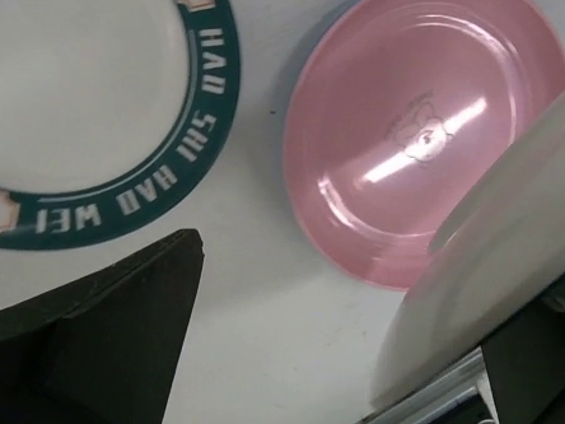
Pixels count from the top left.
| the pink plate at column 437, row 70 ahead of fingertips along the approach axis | 170 mm. |
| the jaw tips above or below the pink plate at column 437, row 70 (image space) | Below. |
